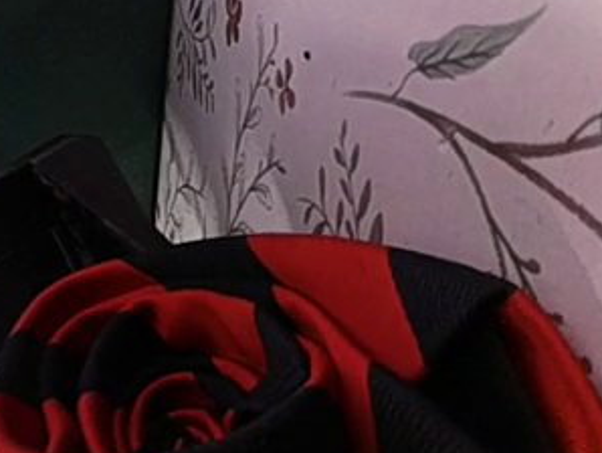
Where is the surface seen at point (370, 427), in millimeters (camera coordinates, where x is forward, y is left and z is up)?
(78, -8, -23)

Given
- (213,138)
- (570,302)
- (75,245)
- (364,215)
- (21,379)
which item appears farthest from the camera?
(213,138)

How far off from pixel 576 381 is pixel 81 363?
0.237 ft

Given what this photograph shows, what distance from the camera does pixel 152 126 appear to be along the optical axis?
0.902ft

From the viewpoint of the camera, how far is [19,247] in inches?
6.70

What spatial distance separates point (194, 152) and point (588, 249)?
182mm

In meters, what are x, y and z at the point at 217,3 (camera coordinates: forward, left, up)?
(0.195, 0.024, 0.066)

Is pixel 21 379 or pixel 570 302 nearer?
pixel 570 302

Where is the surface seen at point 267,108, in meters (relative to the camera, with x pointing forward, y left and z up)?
(0.160, 0.008, 0.028)

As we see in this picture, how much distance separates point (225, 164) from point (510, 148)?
0.416 ft

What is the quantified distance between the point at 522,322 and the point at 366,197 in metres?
0.047

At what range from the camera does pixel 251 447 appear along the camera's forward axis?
69 millimetres

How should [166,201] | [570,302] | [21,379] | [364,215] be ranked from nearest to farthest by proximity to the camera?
1. [570,302]
2. [21,379]
3. [364,215]
4. [166,201]

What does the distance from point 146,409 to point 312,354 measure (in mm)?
27

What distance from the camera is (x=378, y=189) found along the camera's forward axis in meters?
0.111

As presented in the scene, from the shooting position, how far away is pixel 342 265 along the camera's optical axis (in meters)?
0.096

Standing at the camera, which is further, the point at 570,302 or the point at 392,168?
the point at 392,168

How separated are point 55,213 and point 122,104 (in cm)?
10.2

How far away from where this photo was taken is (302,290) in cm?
10.2

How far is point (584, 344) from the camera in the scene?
6.8 cm

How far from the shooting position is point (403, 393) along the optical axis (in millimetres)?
76

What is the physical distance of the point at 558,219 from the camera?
0.071 metres

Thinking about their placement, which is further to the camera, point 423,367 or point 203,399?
point 203,399
